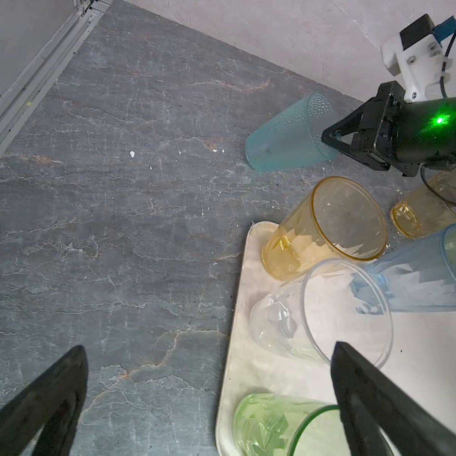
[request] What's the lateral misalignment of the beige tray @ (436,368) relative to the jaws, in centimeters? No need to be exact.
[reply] Right 31 cm.
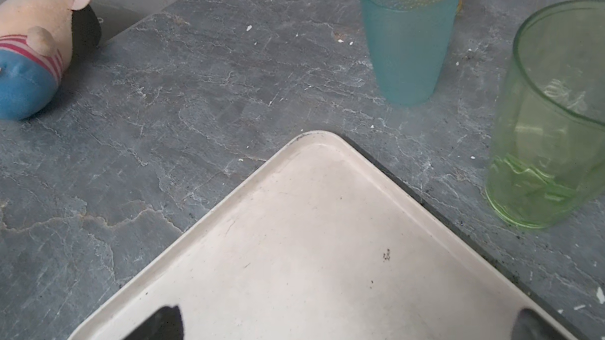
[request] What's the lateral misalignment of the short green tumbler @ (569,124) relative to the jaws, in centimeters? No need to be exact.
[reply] Right 10 cm.
